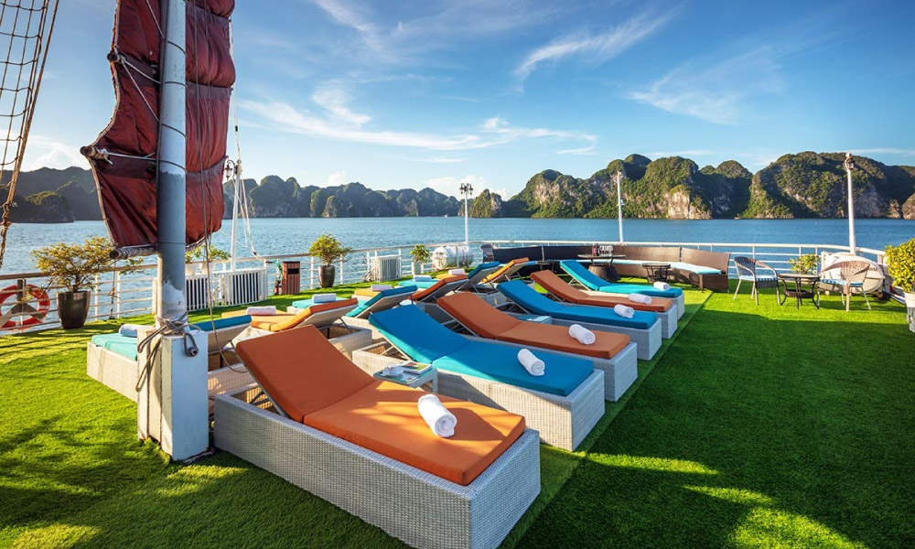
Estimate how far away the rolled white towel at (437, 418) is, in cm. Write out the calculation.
Edge pixels: (419, 397), (454, 435)
Actual size ~ 24.2 cm
Apparent size = sqrt((454 - 419)**2 + (435 - 397)**2) = 52 px
Focal length ~ 430 px
Depth = focal length * actual size / apparent size = 430 * 24.2 / 52 = 200.1 cm
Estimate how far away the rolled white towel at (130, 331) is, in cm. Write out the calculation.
Edge pixels: (121, 325), (147, 327)
Actual size ~ 22.4 cm
Apparent size = sqrt((147 - 121)**2 + (327 - 325)**2) = 26 px
Depth = focal length * actual size / apparent size = 430 * 22.4 / 26 = 370.5 cm
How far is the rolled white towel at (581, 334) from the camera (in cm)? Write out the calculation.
Edge pixels: (568, 328), (595, 342)
Actual size ~ 25.0 cm
Apparent size = sqrt((595 - 568)**2 + (342 - 328)**2) = 30 px
Depth = focal length * actual size / apparent size = 430 * 25.0 / 30 = 358.3 cm
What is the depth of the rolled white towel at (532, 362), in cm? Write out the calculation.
Edge pixels: (518, 352), (544, 374)
Actual size ~ 23.1 cm
Apparent size = sqrt((544 - 518)**2 + (374 - 352)**2) = 34 px
Depth = focal length * actual size / apparent size = 430 * 23.1 / 34 = 292.1 cm
